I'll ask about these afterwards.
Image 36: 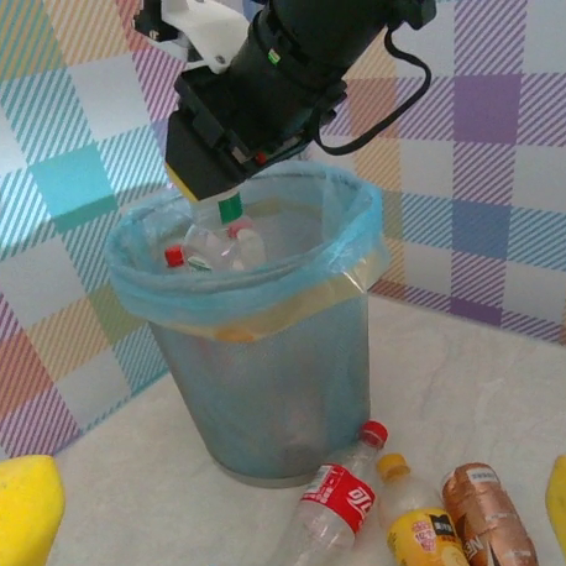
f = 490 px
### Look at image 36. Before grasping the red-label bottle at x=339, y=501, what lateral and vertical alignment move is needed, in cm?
3.6 cm to the right and 29.5 cm down.

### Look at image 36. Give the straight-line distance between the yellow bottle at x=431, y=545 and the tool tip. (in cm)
36.8 cm.

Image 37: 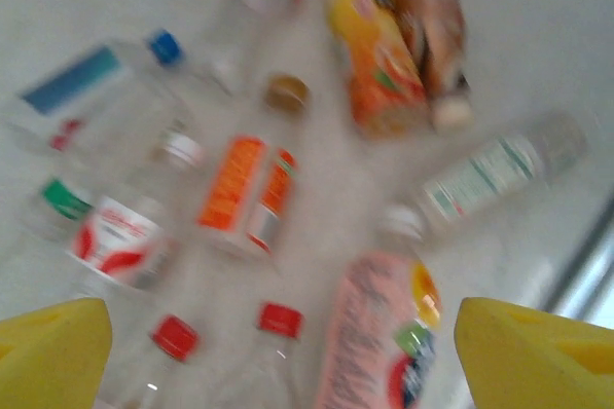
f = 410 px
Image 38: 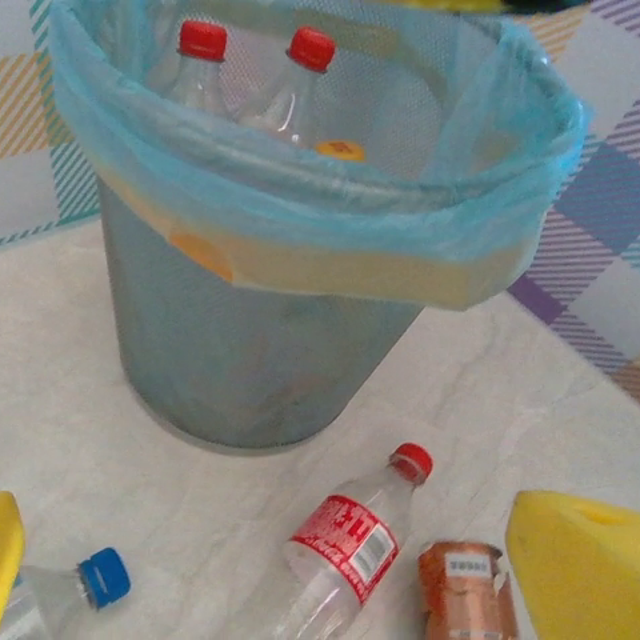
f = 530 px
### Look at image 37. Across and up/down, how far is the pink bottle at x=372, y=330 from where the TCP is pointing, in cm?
5.7 cm to the right and 12.5 cm down.

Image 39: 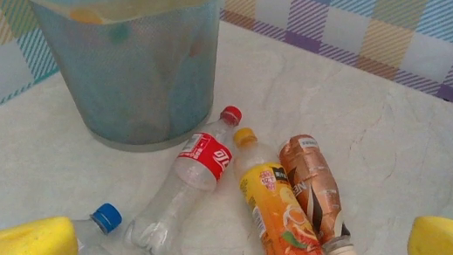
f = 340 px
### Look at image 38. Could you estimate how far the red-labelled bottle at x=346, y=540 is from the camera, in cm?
32.8 cm.

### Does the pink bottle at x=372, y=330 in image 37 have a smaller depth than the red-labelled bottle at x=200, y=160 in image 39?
Yep.

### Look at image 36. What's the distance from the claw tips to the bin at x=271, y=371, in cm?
34.6 cm.

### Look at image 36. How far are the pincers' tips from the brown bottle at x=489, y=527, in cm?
39.1 cm.

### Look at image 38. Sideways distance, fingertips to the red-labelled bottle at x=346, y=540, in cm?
5.3 cm to the right.

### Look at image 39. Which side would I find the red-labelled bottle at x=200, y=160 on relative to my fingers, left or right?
Left.

